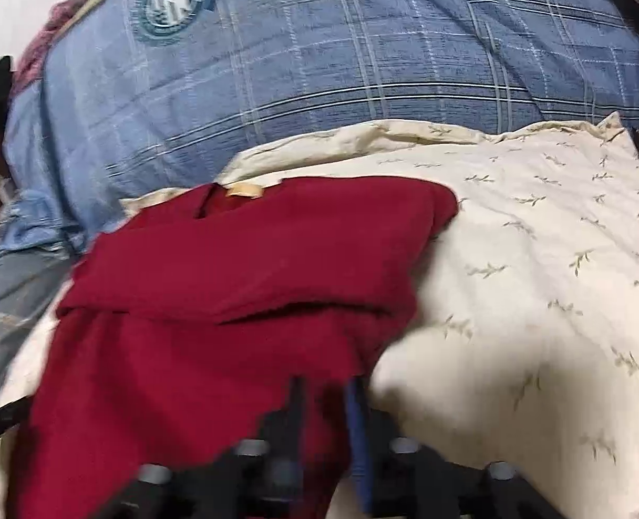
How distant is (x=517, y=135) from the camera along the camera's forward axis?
0.32m

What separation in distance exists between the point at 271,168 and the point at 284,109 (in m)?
0.08

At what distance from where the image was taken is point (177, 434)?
0.455 ft

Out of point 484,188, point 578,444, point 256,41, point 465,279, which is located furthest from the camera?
point 256,41

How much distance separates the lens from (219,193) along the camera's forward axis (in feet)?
1.24

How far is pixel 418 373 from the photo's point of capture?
138 mm

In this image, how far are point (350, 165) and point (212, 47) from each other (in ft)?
0.86

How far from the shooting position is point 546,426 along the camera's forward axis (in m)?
0.10

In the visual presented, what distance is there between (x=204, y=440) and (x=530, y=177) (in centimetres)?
31.0

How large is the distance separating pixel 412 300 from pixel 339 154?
10.16 inches

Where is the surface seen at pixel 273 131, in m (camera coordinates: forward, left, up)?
(0.387, 0.058, 0.164)

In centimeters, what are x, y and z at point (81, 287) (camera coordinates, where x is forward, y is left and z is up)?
(25.6, 23.6, -2.0)

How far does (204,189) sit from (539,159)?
37.9 centimetres

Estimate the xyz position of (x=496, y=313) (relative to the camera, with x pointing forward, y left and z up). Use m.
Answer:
(0.146, -0.090, -0.025)

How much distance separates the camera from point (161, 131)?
0.41 m

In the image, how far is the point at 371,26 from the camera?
314 mm

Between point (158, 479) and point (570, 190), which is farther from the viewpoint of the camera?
point (570, 190)

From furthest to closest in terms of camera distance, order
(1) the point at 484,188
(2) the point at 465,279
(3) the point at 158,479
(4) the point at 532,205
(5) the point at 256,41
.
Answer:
(5) the point at 256,41 > (1) the point at 484,188 > (4) the point at 532,205 > (2) the point at 465,279 > (3) the point at 158,479

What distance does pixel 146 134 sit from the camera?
412 millimetres

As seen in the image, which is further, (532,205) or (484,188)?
(484,188)

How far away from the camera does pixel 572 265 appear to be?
0.498 ft

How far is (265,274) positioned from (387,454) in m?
0.12
